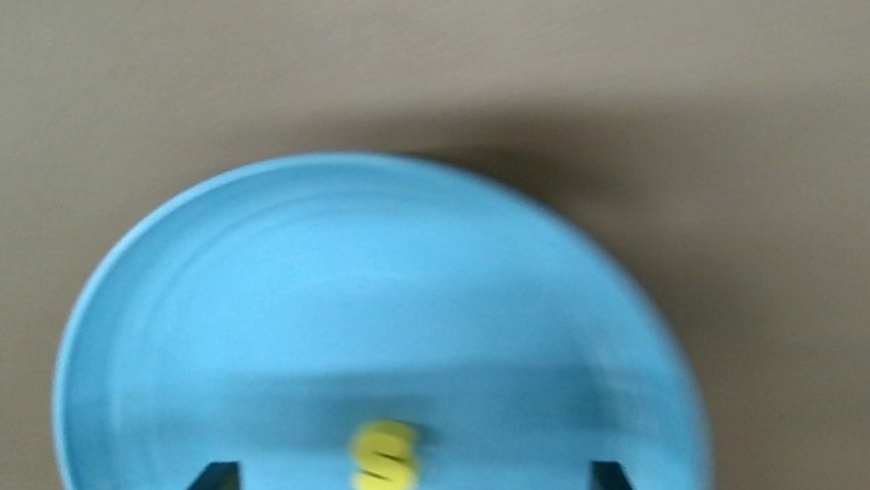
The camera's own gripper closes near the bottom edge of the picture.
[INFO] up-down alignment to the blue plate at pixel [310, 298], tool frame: 0.042 meters up
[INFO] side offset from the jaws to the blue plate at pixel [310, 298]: 0.035 meters to the left
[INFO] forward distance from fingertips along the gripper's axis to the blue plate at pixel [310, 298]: 0.033 meters
